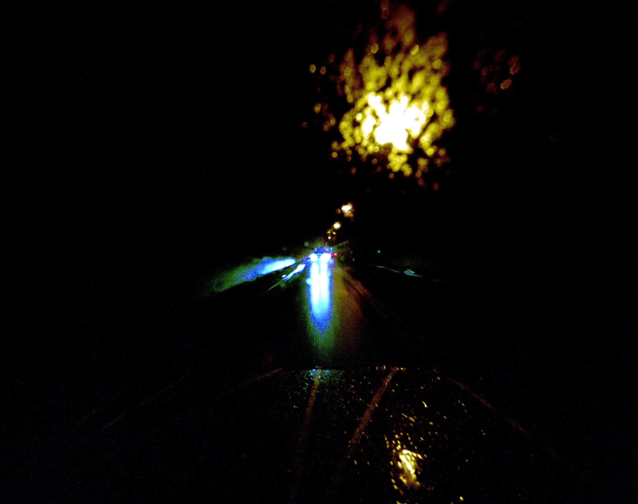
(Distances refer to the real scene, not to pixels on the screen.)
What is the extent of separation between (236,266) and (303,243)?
33.2 meters

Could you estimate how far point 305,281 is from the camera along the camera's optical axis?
12675mm

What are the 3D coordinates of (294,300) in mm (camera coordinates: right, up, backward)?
(-897, -1621, -7897)

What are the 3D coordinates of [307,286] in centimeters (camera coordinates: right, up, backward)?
(-64, -158, -1111)

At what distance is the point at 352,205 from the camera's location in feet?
54.4

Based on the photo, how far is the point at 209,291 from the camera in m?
7.01

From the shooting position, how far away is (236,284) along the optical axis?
9129 millimetres

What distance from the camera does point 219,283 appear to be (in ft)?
25.7

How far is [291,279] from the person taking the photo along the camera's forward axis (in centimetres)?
1411

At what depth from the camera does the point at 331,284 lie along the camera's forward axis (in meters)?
11.5

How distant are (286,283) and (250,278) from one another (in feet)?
7.00

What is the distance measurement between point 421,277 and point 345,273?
5.90 metres

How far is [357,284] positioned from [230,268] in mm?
5931

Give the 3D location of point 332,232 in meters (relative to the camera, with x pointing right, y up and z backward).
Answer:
(2.11, 3.81, -38.67)

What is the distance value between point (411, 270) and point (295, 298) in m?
10.1

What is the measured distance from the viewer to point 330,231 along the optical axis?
36.6m

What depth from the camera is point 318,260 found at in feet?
113
